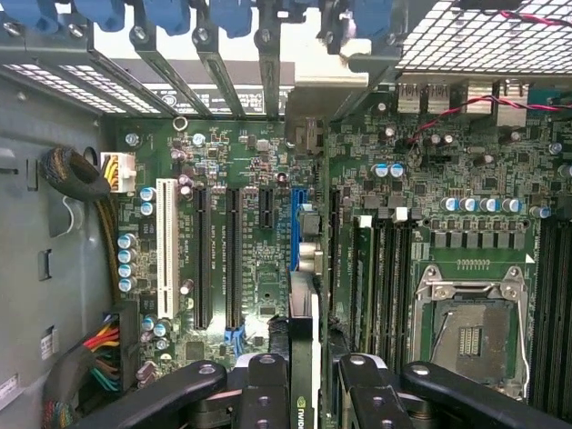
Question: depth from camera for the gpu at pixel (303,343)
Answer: 12.3 centimetres.

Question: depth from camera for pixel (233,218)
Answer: 22.2 centimetres.

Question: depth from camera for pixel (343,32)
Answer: 11.7 centimetres.

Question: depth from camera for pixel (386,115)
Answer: 22.5 centimetres.

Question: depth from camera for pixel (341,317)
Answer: 23.2 centimetres.

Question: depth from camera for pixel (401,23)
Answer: 11.7 centimetres.

